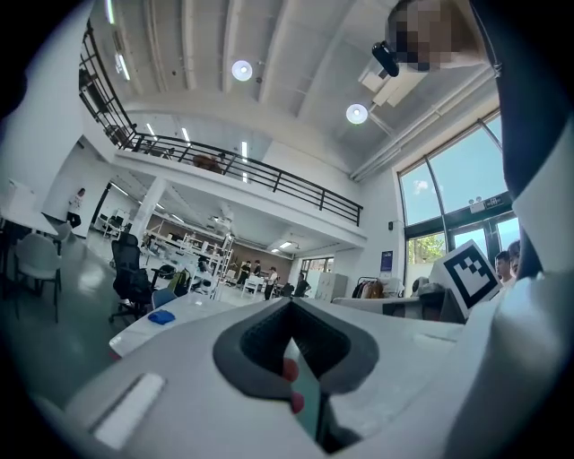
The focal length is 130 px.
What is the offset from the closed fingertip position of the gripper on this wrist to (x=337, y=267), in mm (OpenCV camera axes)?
(1487, 1080, 3811)

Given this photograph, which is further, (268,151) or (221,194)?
(268,151)

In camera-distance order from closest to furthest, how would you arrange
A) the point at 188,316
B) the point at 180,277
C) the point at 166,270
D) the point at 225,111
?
the point at 188,316
the point at 180,277
the point at 166,270
the point at 225,111

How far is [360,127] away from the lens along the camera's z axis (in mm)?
3041

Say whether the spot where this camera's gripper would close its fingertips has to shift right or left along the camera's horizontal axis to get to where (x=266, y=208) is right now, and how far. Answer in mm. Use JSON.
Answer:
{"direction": "left", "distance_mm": 454}

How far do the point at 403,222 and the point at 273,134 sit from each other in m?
4.02

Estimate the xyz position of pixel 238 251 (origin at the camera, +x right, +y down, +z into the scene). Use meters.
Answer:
(-2.377, 0.986, 6.102)

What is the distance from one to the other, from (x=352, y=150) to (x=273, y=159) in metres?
2.67

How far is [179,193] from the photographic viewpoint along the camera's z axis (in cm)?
339.9

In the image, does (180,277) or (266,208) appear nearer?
(180,277)

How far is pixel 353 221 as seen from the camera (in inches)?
137.96

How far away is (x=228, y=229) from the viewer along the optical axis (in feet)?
8.53

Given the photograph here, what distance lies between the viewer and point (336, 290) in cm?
321.5

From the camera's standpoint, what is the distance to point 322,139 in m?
3.77

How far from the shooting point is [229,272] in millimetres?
5867

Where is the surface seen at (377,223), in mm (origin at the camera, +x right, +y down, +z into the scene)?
(2127, -167, 2920)

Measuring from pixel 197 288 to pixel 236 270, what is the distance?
390.6 centimetres

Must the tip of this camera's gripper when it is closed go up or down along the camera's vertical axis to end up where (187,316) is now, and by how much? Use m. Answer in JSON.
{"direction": "down", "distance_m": 0.534}

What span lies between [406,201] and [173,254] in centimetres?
501.8

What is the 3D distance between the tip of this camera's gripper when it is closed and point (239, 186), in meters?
2.84

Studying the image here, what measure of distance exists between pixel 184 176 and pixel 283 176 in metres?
2.31

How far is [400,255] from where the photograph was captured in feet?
7.02

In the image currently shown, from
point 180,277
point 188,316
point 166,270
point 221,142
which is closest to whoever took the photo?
point 188,316

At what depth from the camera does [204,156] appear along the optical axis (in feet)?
9.33

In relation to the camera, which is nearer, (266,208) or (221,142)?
(266,208)

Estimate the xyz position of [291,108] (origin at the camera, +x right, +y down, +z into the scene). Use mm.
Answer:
(74, -3869, 3399)

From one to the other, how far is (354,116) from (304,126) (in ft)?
6.05
